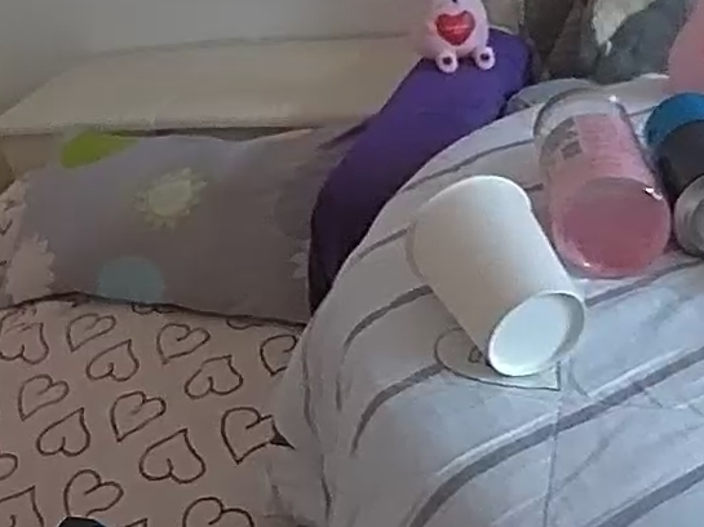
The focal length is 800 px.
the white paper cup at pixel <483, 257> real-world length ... 10.2 cm
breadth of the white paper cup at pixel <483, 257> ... 5.9 cm
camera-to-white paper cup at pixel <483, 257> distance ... 37.5 cm
